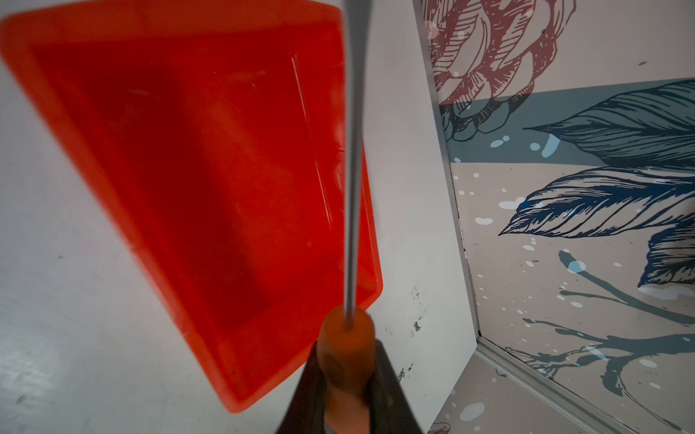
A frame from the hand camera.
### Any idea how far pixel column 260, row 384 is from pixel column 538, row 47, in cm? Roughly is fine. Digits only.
35

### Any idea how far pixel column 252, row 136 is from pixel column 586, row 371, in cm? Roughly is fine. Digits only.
70

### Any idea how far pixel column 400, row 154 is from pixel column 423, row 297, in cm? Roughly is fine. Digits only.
23

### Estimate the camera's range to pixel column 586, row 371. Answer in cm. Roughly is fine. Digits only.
47

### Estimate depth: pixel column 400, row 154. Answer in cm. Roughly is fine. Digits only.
28

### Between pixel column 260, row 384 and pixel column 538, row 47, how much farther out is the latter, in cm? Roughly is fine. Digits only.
7

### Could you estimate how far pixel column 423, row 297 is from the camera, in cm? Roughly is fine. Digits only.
39

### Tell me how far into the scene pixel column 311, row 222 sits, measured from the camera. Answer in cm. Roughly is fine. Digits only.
22

